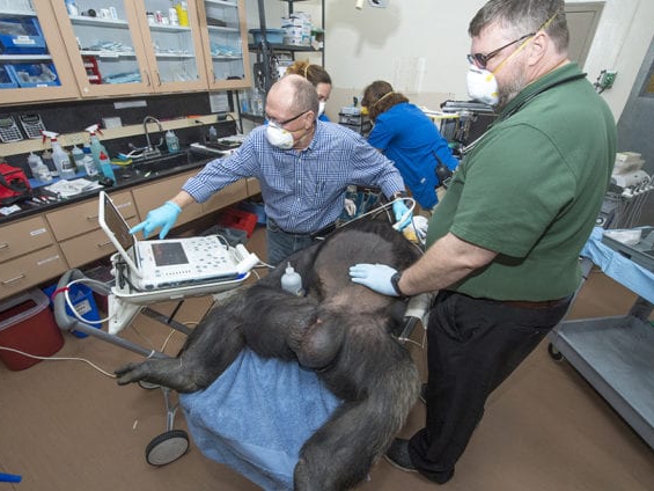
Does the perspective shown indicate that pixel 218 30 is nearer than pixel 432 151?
No

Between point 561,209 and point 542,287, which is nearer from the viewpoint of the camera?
point 561,209

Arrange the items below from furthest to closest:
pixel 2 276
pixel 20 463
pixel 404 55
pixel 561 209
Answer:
pixel 404 55, pixel 2 276, pixel 20 463, pixel 561 209

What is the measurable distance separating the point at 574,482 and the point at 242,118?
4037mm

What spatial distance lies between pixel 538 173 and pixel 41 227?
258 centimetres

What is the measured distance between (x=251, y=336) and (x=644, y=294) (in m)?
1.79

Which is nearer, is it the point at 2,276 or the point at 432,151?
the point at 2,276

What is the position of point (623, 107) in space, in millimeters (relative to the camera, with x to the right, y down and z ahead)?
(2755, -1286, 3038)

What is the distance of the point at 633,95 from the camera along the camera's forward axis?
294cm

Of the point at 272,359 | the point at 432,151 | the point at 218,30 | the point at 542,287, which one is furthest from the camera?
the point at 218,30

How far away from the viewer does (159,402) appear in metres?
1.87

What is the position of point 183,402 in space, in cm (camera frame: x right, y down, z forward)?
(-47, 51, 109)

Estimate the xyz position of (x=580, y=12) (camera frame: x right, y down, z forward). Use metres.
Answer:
(2.33, -2.15, 3.02)

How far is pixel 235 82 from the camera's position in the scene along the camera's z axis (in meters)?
3.24

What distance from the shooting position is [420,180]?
267 centimetres

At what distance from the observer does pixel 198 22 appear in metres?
2.76

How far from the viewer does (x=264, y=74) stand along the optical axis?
3.29 meters

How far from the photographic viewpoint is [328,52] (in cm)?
454

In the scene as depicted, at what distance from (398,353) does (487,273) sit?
416 millimetres

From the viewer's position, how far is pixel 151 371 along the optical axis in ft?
3.77

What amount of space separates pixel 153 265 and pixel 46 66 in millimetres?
2063

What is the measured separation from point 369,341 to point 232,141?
9.44 ft

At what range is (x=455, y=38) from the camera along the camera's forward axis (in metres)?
3.63
